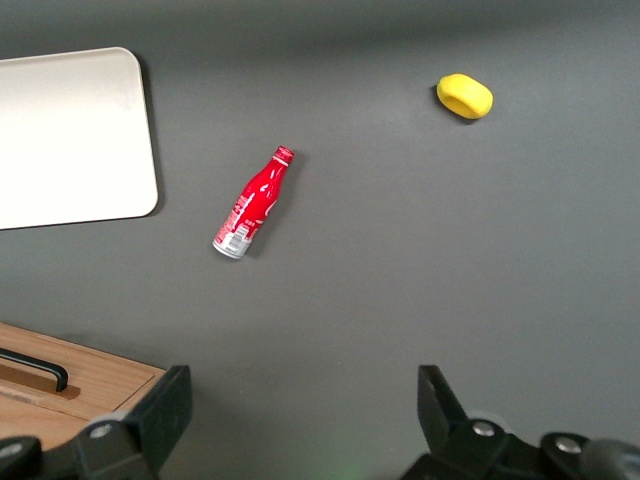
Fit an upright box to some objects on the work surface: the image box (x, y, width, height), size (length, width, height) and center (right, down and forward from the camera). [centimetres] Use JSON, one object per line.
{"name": "yellow foam object", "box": [437, 73, 56, 46], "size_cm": [8.2, 4.5, 4.7], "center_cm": [21.4, -21.4, 57.3]}

